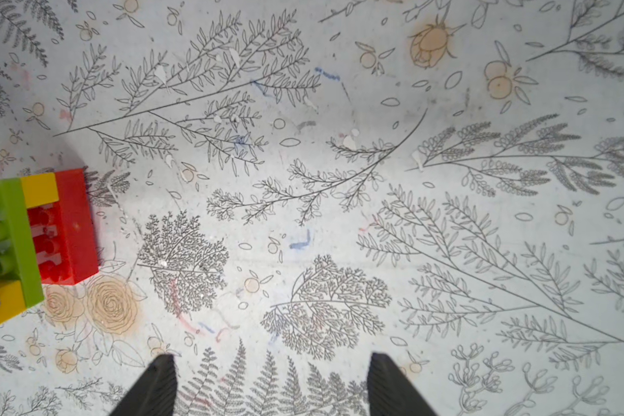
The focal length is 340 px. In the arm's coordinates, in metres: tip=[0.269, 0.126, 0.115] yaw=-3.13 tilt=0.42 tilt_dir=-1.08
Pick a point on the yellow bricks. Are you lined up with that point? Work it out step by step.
Yellow bricks: at (38, 187)
Where the gripper would land: (309, 254)
Offset right in the picture ≈ -0.145 m
Offset up in the picture ≈ 0.037 m
Picture right, in the arm's axes = (cos(yaw), sin(yaw)) = (cos(-3.13), sin(-3.13)) = (-1.000, -0.012)
Picture up, in the arm's axes = (-sin(yaw), cos(yaw)) = (0.012, -1.000)
Move = offset right × picture right + offset up × picture up = -0.145 × (-1.000, -0.012) + 0.037 × (0.012, -1.000) = (0.145, -0.035) m
Target = tip + move = (0.269, 0.126) + (0.145, -0.035) = (0.414, 0.091) m
Distance to move = √(0.145² + (-0.035)²) = 0.149 m
Lined up (within 0.02 m)? 0.149 ≥ 0.02, so no
